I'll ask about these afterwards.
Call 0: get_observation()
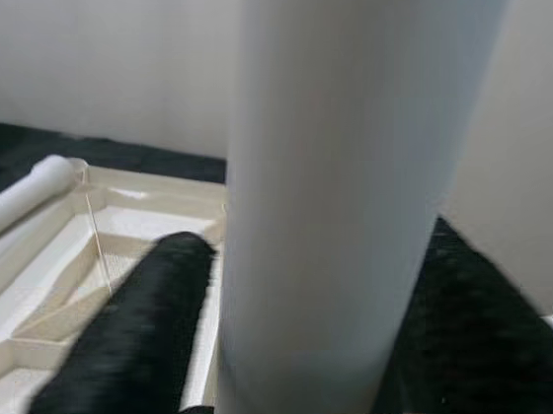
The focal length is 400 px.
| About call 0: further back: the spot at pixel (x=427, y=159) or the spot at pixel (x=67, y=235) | The spot at pixel (x=67, y=235). |
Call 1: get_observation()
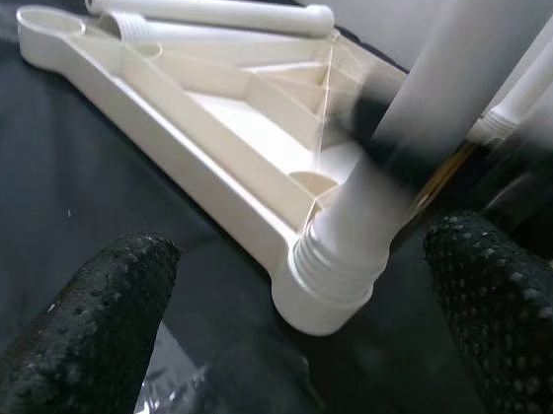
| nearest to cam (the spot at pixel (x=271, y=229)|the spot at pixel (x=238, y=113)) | The spot at pixel (x=271, y=229). |
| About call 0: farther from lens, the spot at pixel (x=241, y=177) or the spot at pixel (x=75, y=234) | The spot at pixel (x=75, y=234). |
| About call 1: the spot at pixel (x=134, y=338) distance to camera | 72 mm. |
